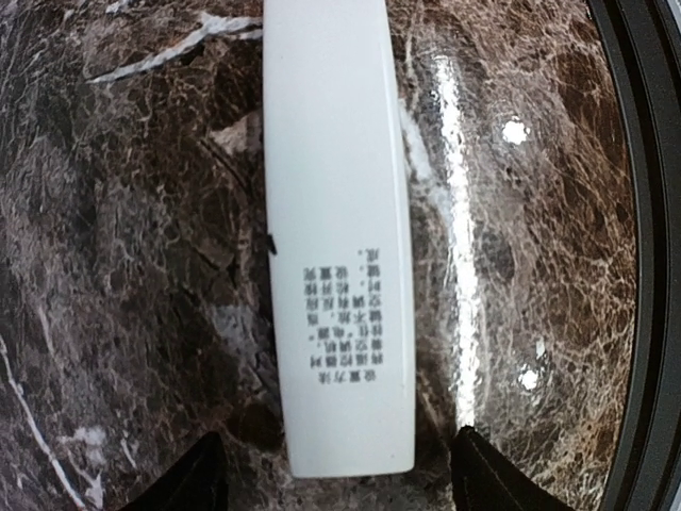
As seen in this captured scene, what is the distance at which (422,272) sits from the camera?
0.10 metres

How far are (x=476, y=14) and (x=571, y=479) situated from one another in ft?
0.54

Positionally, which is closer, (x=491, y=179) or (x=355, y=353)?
(x=355, y=353)

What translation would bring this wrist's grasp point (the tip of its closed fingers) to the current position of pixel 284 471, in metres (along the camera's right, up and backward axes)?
(-0.017, -0.012, -0.007)

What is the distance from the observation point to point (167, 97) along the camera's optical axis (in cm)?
9.6

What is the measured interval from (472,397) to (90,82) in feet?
0.52

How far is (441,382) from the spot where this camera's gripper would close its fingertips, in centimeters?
3.4

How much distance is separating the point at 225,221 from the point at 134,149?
38 mm

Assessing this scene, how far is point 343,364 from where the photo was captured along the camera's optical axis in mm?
70

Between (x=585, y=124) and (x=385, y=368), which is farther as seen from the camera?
(x=585, y=124)

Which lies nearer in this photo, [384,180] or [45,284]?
[384,180]

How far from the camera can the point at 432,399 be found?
97 mm

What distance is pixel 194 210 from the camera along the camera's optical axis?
0.10m

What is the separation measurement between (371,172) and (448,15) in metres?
0.07

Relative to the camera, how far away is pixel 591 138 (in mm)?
92

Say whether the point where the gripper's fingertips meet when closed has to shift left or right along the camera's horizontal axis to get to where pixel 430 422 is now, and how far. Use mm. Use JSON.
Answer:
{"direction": "right", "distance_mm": 27}

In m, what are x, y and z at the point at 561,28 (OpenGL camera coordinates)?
(0.079, 0.079, -0.091)

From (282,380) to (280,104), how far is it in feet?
0.18

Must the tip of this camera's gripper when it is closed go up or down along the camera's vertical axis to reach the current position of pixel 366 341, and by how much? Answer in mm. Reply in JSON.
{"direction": "up", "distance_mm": 38}

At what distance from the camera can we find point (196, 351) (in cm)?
9.8

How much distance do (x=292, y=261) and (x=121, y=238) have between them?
63 mm

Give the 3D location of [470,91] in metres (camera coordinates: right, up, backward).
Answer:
(0.040, 0.048, -0.093)

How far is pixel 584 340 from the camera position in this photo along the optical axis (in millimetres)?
95

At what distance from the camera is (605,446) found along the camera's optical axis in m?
0.10

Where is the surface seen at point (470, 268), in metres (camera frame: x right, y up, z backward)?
(0.038, -0.003, -0.095)
